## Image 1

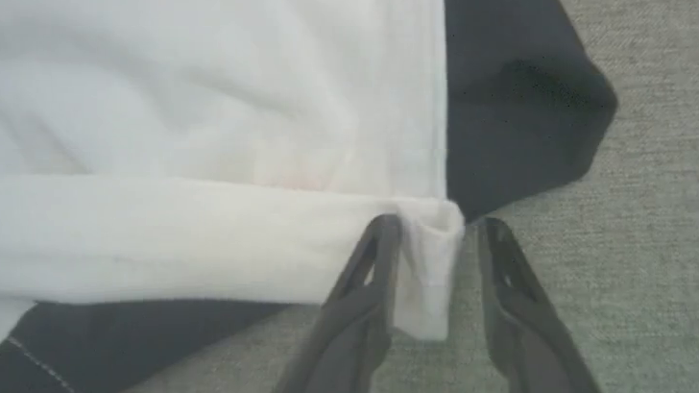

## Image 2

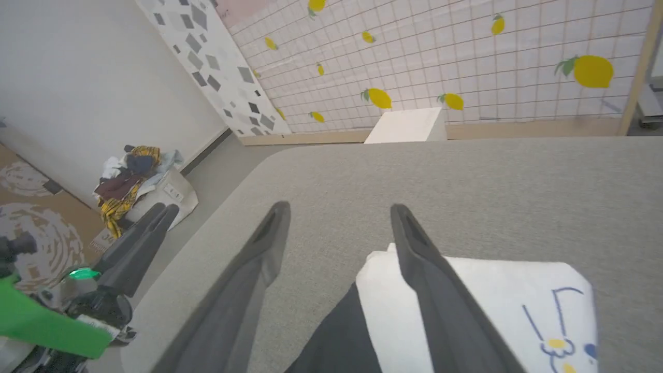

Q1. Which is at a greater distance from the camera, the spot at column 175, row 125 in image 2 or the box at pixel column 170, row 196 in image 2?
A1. spot at column 175, row 125 in image 2

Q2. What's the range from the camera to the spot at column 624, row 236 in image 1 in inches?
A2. 3.8

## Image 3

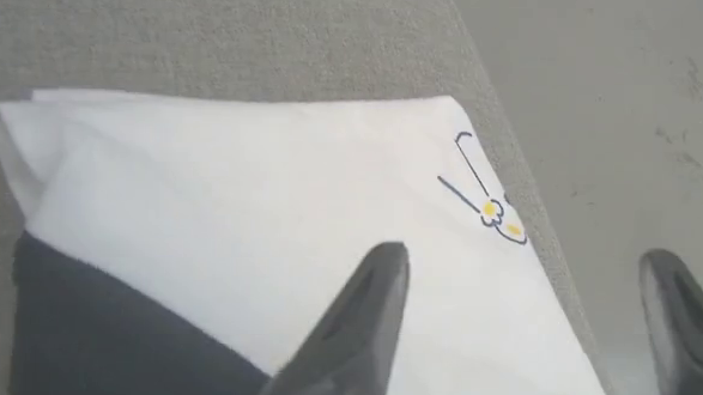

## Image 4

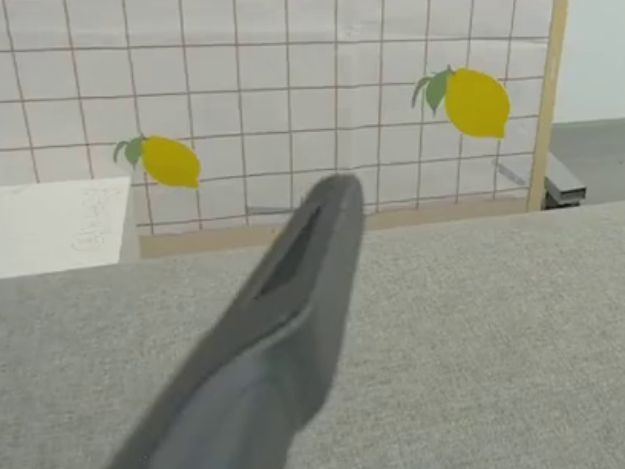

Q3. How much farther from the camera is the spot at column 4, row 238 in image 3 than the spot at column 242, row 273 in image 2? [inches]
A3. 4.6

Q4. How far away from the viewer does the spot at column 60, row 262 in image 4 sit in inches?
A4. 28.5

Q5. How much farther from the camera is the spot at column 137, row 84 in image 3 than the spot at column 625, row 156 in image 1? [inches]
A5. 5.2

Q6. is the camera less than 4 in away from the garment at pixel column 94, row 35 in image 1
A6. Nope

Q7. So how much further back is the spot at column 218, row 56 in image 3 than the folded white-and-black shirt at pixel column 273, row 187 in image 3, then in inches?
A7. 1.5

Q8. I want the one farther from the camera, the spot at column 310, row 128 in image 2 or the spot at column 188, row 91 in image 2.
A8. spot at column 188, row 91 in image 2

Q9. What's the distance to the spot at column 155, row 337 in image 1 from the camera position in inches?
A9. 4.8

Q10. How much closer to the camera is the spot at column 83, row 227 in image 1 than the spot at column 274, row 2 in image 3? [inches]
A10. 5.9

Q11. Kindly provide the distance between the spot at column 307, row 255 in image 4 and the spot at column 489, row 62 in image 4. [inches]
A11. 30.6

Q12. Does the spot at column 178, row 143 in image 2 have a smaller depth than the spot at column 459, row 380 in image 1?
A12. Nope

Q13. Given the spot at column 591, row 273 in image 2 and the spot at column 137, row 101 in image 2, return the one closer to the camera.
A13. spot at column 591, row 273 in image 2

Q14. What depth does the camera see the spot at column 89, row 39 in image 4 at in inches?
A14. 30.0

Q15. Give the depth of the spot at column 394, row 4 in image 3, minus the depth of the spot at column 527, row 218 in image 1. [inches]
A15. 8.1

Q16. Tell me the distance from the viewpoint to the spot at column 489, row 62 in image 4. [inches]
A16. 32.6

